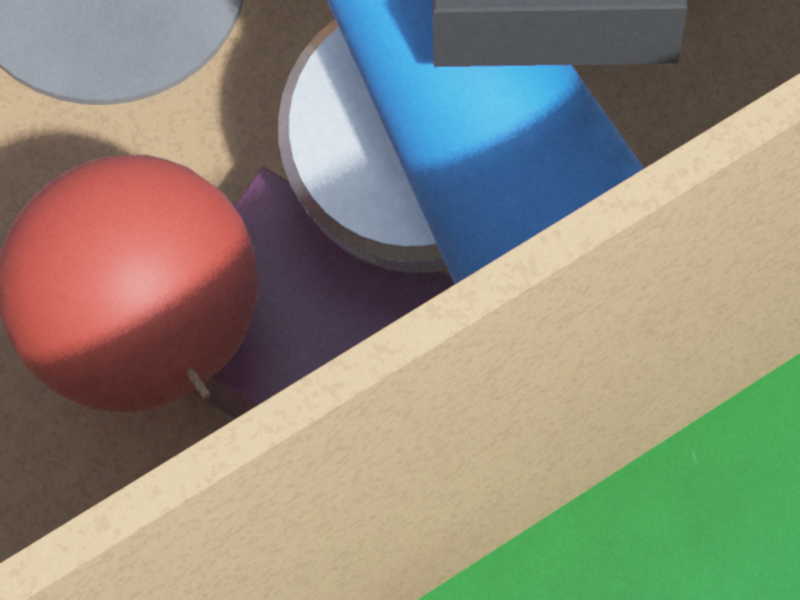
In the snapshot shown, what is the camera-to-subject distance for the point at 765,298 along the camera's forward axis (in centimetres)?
68.9

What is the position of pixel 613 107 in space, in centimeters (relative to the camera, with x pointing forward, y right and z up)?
(80.8, 7.4, 6.6)

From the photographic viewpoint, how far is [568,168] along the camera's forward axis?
2.156 feet

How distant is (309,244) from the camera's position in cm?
75.6

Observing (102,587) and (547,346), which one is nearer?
(102,587)

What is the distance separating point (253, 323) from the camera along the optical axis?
0.745m

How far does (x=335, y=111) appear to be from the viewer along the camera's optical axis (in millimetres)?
726

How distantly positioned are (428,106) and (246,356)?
0.390 ft

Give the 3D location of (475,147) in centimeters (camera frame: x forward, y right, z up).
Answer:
(66.0, 2.1, 4.3)

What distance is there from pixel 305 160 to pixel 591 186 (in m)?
0.108

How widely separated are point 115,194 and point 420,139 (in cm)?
9.0

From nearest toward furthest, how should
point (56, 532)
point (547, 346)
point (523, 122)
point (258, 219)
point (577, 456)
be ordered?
point (56, 532)
point (547, 346)
point (523, 122)
point (577, 456)
point (258, 219)

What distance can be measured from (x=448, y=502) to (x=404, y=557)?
0.104 feet

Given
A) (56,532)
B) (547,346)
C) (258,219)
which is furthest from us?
(258,219)

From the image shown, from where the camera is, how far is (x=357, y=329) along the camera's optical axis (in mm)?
745

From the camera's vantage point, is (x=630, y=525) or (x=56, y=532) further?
(x=630, y=525)

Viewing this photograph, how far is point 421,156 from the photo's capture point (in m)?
0.671

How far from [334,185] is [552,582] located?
0.476 ft

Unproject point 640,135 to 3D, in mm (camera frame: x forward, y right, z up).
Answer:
(804, 83, 56)

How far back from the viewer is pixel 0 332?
77.5 cm

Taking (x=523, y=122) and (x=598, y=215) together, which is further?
(x=523, y=122)

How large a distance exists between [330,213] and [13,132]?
0.141m

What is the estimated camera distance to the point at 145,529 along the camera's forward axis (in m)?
0.527
